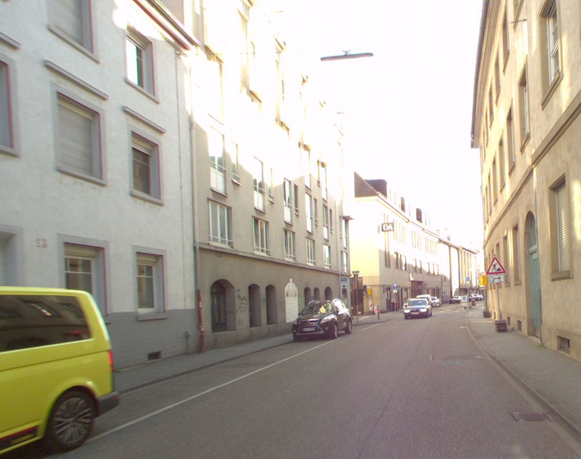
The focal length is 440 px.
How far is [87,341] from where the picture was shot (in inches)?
248

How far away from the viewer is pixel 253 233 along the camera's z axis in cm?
2009

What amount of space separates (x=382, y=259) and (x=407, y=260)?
1302 cm

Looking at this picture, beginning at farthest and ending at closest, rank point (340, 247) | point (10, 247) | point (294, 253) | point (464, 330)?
1. point (340, 247)
2. point (294, 253)
3. point (464, 330)
4. point (10, 247)

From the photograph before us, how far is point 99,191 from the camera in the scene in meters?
12.2

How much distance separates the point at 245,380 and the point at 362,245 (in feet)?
128

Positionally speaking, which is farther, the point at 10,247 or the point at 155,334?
the point at 155,334

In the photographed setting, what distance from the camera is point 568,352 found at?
329 inches

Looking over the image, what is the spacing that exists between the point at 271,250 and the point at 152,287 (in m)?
8.08

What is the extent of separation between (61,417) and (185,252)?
9.71 metres

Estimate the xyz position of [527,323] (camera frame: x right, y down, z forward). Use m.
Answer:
(7.75, 2.94, 13.07)

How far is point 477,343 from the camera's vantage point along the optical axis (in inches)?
517

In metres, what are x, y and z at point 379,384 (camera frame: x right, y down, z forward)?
(1.53, 2.66, 7.42)

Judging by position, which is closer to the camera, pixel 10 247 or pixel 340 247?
pixel 10 247

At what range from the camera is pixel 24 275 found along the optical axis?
1009cm

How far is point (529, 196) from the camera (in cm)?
1229

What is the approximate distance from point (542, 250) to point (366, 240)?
37136 millimetres

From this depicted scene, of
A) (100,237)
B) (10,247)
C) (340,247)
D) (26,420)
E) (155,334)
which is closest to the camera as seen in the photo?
(26,420)

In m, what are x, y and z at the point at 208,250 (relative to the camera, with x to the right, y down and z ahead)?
(-2.55, 0.78, 16.61)

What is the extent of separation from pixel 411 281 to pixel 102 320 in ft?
187

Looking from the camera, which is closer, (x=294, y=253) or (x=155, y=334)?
(x=155, y=334)

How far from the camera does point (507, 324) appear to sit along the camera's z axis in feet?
58.2

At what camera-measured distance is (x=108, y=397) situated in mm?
6429
